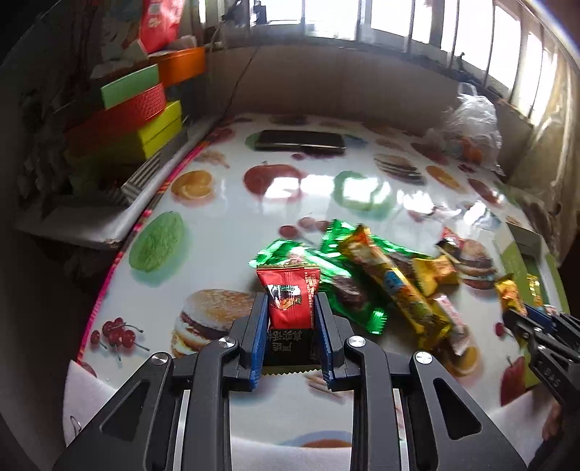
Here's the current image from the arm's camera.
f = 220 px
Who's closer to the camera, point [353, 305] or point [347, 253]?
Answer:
point [353, 305]
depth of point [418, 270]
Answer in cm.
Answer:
around 18.6cm
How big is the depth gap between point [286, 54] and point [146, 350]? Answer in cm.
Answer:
around 25.5cm
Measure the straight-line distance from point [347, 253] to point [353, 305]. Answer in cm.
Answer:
around 5.0cm
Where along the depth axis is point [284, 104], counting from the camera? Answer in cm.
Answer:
around 50.4cm
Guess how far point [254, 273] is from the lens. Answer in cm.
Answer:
around 21.3cm
